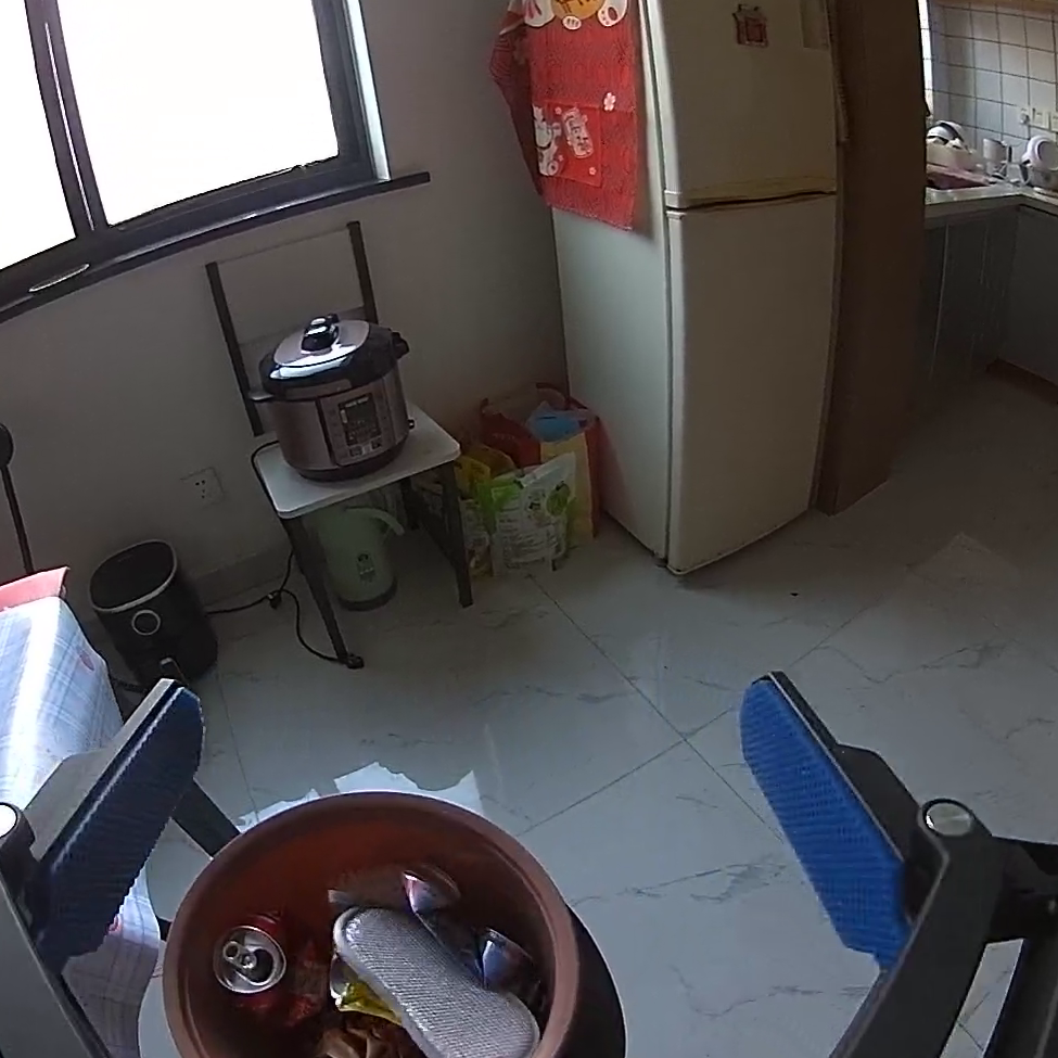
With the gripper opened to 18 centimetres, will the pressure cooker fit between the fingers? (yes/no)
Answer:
no
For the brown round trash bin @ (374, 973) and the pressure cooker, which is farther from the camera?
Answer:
the pressure cooker
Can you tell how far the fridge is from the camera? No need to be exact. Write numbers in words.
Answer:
one hundred thirteen centimetres
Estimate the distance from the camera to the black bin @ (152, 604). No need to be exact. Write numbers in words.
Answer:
one hundred thirty-three centimetres
